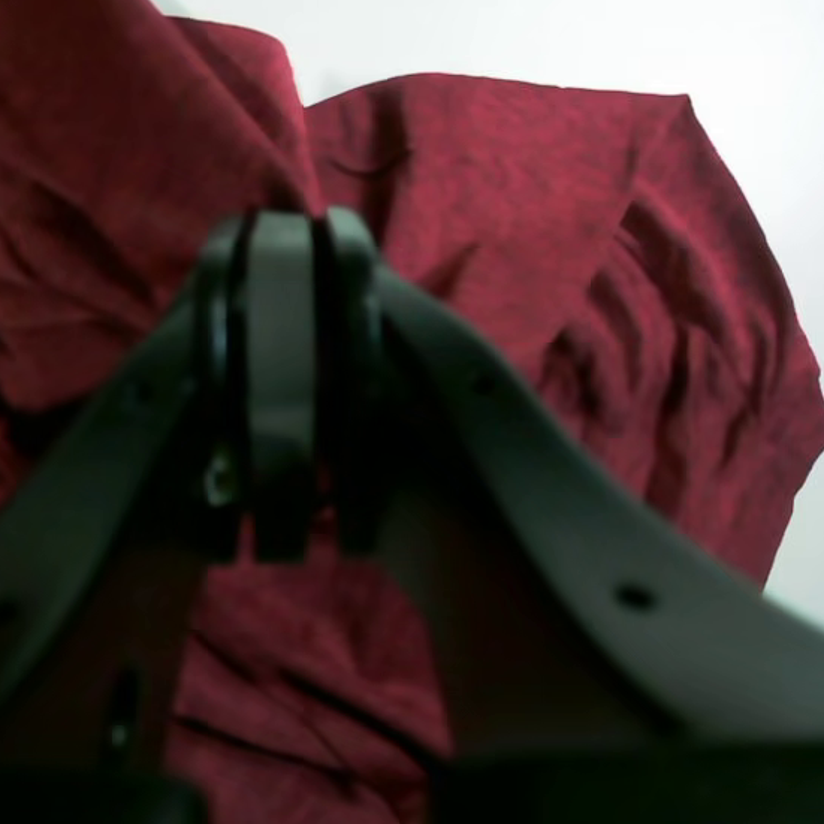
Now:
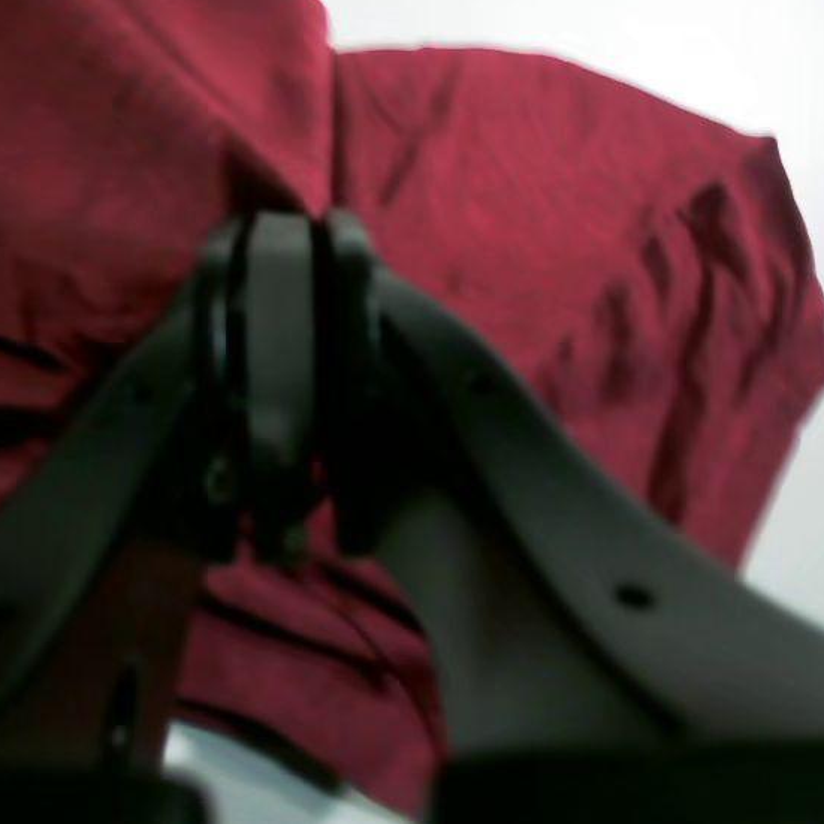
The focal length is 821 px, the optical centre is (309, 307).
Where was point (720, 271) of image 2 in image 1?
[692, 330]
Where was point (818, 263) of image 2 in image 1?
[800, 313]
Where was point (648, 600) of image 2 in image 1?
on the gripper
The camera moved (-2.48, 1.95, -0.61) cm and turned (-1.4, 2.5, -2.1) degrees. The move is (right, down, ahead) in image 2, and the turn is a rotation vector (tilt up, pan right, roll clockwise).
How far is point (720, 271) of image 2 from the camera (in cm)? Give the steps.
Same point in image 1: (692, 330)
Lens distortion: small
With the camera's turn undone = (692, 330) rotated by (1.4, -2.5, 2.1) degrees = (648, 323)
Disparity in x = 648 - 720 = -72 px
Pixels from centre = 648 - 309 = 339 px
Depth = (focal length * move right - pixels from centre * move ahead) / disparity = (821 * (-2.48) - 339 * (-0.61)) / (-72) = (-2036.08 - (-206.79)) / (-72) = -1829.29 / (-72) = 25.4 cm
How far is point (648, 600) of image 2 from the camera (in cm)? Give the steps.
Same point in image 1: it moves with the camera, so can't triangulate
Depth by eye ~ 5.9 cm
